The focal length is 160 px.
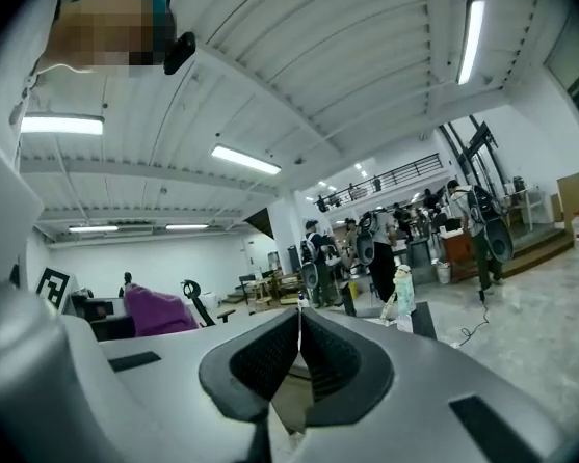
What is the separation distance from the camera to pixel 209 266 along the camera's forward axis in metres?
4.712

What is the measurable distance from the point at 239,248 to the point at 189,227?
1788 mm

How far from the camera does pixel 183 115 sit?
1338 millimetres

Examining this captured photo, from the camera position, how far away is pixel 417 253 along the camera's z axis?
248.2 centimetres

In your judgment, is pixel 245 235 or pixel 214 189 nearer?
pixel 214 189

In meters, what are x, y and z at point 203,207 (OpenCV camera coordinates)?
(-2.314, -0.649, 3.916)

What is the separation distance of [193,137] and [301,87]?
4.820 ft

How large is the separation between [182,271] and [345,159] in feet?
17.342

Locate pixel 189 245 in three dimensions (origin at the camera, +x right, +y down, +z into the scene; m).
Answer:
(-3.151, 0.442, 4.522)

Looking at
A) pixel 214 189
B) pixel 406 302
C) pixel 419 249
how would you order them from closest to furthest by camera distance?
pixel 406 302
pixel 419 249
pixel 214 189

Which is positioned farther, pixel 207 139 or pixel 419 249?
pixel 419 249

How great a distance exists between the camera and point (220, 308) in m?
4.346

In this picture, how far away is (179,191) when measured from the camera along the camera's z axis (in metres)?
2.830

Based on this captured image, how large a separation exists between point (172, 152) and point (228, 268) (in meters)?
3.996

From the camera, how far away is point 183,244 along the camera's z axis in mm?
4416

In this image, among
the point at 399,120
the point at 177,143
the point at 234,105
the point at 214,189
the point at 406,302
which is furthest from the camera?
the point at 214,189

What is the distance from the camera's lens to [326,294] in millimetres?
2723

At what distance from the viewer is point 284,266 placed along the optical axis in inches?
165.93

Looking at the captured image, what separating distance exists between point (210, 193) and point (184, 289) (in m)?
2.567

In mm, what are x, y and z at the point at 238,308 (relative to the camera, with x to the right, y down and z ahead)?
(-1405, 2107, 3952)

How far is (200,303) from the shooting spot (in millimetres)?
1256

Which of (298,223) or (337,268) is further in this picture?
(298,223)

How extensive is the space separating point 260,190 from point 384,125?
2907 millimetres
